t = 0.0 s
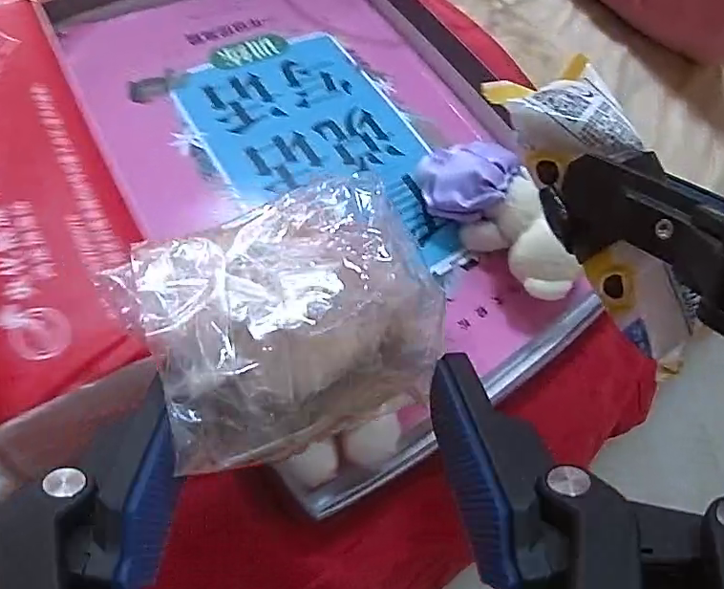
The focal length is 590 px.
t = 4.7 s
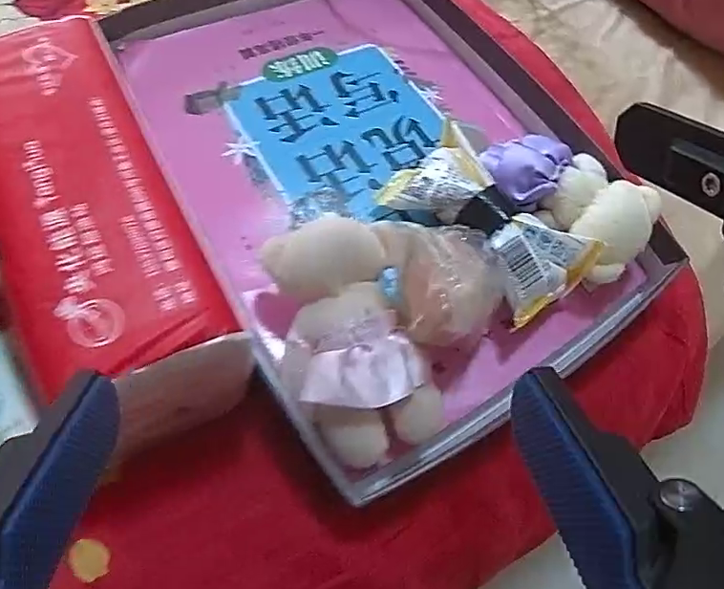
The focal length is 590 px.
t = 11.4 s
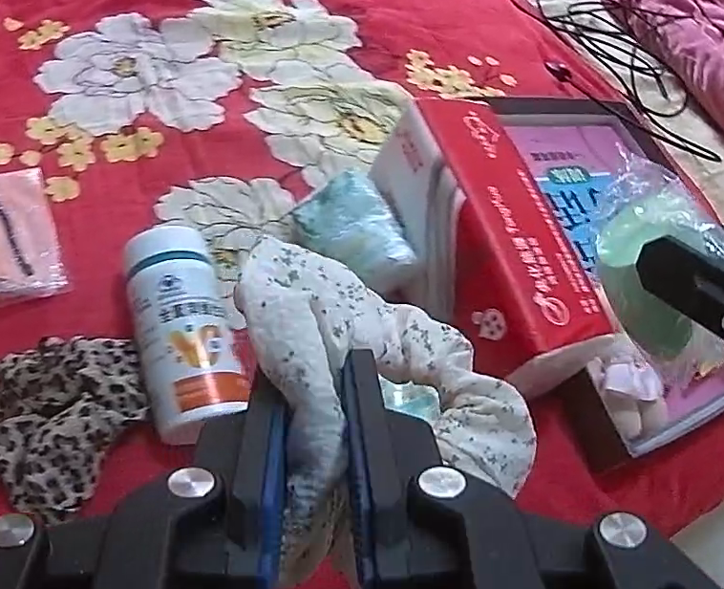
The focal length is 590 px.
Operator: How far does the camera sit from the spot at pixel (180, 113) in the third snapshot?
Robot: 0.403 metres
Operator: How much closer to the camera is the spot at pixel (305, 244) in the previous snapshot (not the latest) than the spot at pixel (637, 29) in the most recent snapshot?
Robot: 0.478 metres
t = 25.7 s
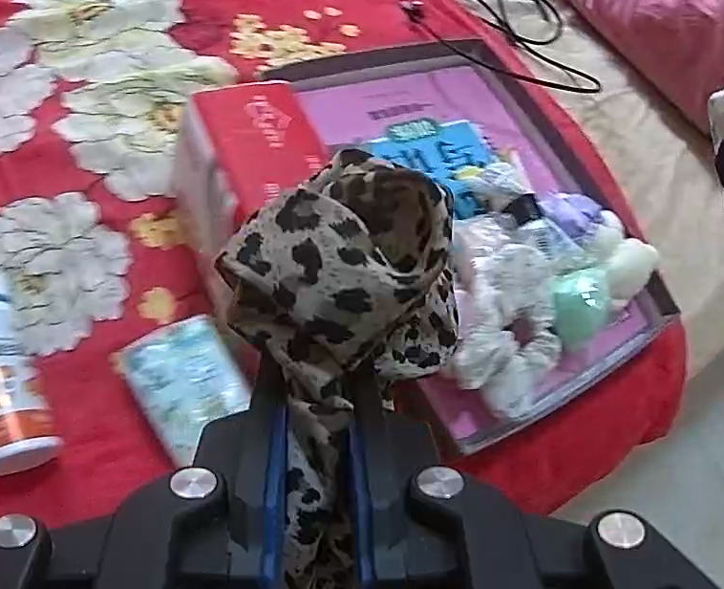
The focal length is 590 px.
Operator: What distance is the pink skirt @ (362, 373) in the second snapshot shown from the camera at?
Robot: 0.228 metres
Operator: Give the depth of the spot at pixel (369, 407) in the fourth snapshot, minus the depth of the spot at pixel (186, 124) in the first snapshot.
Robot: -0.190 metres
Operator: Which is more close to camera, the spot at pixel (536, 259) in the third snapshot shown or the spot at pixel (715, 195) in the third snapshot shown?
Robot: The spot at pixel (536, 259) in the third snapshot shown
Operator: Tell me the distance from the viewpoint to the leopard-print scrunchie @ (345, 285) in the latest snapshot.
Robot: 0.104 metres
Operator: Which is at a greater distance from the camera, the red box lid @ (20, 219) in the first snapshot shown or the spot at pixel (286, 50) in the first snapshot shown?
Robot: The spot at pixel (286, 50) in the first snapshot shown
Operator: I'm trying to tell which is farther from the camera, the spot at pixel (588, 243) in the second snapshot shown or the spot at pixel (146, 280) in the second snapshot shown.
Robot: The spot at pixel (588, 243) in the second snapshot shown
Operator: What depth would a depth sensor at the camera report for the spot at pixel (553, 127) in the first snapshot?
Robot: 0.158 metres
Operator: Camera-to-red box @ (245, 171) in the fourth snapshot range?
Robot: 0.301 metres
